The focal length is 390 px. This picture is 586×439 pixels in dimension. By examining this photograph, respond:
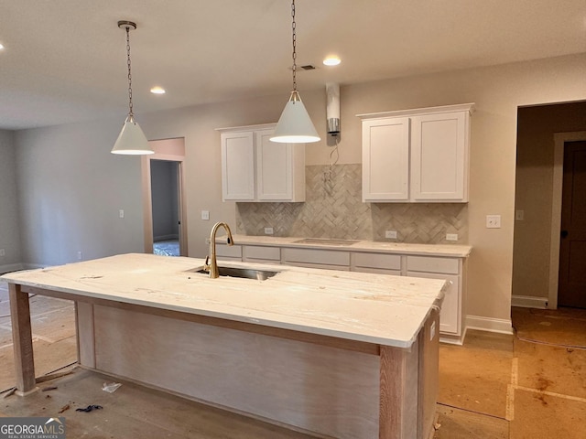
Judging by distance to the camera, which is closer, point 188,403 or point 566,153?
point 188,403

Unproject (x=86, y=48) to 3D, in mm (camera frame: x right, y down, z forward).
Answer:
(-1688, -1396, 3182)

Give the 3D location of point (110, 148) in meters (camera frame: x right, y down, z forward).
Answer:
(-2.89, -1.12, 6.16)

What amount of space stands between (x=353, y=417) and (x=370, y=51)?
279cm

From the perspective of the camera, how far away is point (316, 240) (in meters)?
4.45

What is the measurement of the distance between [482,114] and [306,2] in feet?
7.30

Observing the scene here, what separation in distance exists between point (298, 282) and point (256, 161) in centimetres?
258

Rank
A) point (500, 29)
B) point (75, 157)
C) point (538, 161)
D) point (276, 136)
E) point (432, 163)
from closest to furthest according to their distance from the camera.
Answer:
point (276, 136) → point (500, 29) → point (432, 163) → point (538, 161) → point (75, 157)

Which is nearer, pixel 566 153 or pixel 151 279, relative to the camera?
pixel 151 279

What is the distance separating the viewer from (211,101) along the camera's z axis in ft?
16.7

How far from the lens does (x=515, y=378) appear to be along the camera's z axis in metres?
2.93

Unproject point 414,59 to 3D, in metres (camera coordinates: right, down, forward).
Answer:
(1.10, -1.45, 3.53)

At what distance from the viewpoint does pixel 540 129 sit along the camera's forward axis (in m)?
4.51

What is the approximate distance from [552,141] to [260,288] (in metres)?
4.11

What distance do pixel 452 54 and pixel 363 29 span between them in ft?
3.38

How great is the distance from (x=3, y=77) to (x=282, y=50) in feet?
9.58

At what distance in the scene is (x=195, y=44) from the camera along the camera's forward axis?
123 inches

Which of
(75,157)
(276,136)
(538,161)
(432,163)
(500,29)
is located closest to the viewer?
(276,136)

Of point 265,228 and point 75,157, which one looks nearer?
point 265,228

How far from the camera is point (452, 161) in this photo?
3.61 metres

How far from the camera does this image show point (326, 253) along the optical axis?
395 cm

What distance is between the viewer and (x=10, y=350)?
350 centimetres

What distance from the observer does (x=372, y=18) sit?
8.77ft
